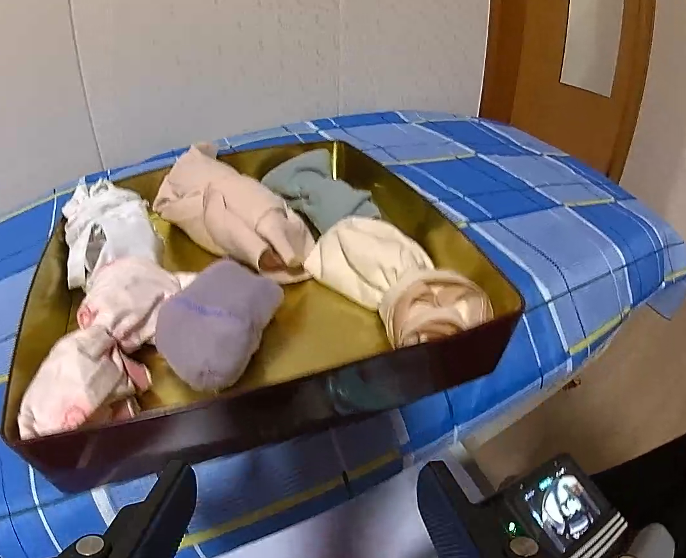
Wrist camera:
The distance between the lens and the gold tray near <450, 233> is 0.264 meters.
The distance from the camera to the spot at pixel <345, 533> is 0.374 meters.
The camera's distance to the spot at pixel <489, 135> comes out to 0.642 meters.
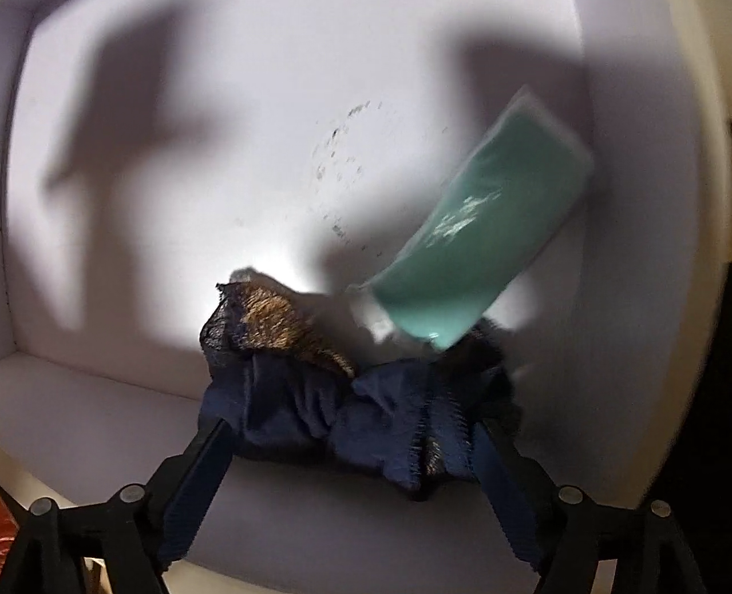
The distance between the lens and the mint-green packet near <478, 234> is 0.115 meters.
The distance from the camera to the spot at pixel <59, 193> is 0.154 meters.
The camera's distance to the spot at pixel <347, 303> comes out to 0.151 meters.
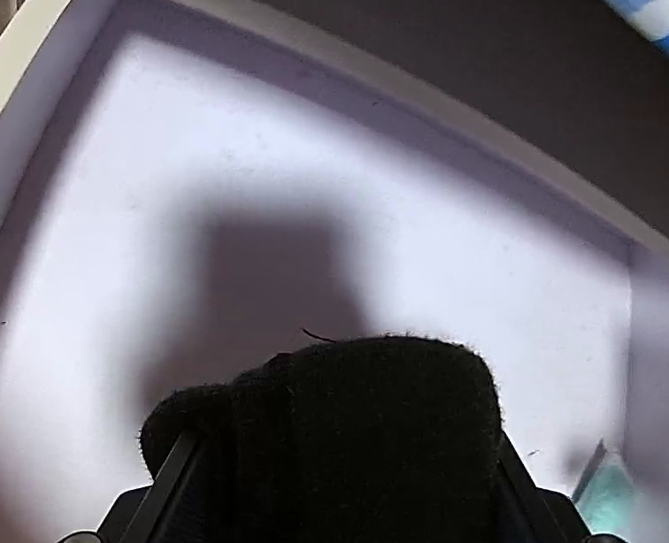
The distance between the lens and the spot at pixel <340, 193> is 0.289 meters.
The distance from the camera to the teal packet near <607, 488> is 0.314 meters.
The camera's distance to the spot at pixel <529, 508> comes out to 0.084 meters.
